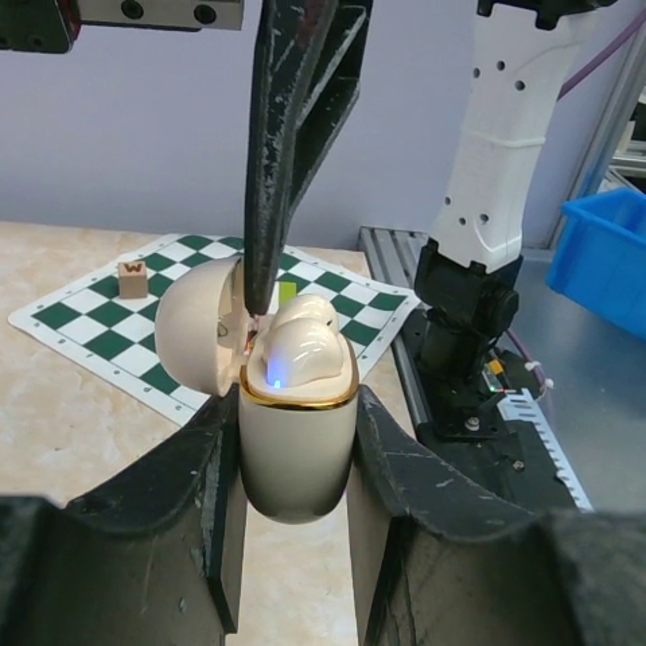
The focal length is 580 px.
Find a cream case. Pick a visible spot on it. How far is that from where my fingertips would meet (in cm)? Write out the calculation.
Where the fingertips would meet: pixel (294, 398), depth ≈ 14.9 cm
Cream case: pixel (291, 369), depth ≈ 10.4 cm
Ahead = object depth − fingertip depth = 10.4 − 14.9 = -4.5 cm
Right of the fingertips ≈ -0.1 cm
Down from the fingertips ≈ -1.1 cm
Distance = √(ahead² + right² + down²) = √((-4.5)² + (-0.1)² + (-1.1)²) = 4.6 cm
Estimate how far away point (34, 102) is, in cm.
72.5
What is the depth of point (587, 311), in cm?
73.2
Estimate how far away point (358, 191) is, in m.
0.82
